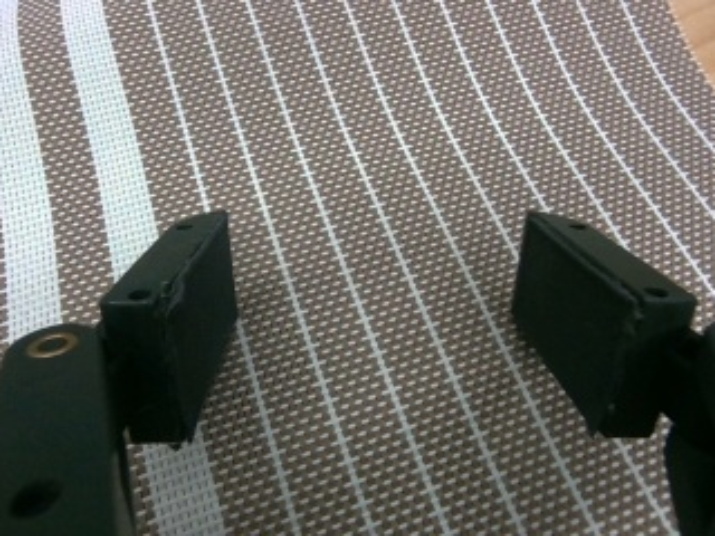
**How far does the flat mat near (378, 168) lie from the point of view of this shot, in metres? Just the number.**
0.145

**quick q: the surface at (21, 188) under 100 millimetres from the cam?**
no

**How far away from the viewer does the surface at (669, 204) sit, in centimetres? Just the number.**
14.4

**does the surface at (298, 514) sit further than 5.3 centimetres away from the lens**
yes

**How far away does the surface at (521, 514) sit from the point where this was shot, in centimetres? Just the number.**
11.0

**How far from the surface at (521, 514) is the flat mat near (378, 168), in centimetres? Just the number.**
9.8

